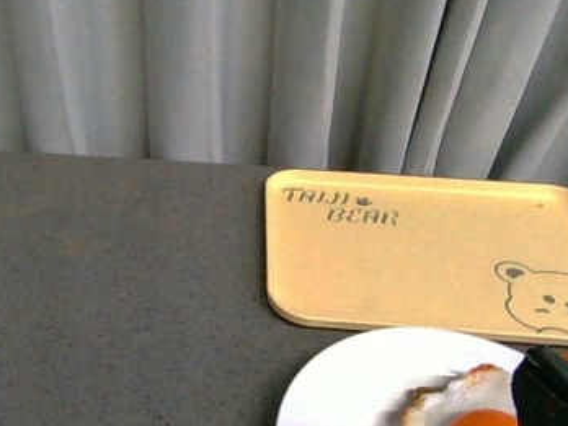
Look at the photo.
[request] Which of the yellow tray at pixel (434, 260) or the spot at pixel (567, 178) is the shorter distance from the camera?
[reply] the yellow tray at pixel (434, 260)
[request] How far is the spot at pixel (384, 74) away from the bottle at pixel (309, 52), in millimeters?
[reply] The camera can't see the bottle from here.
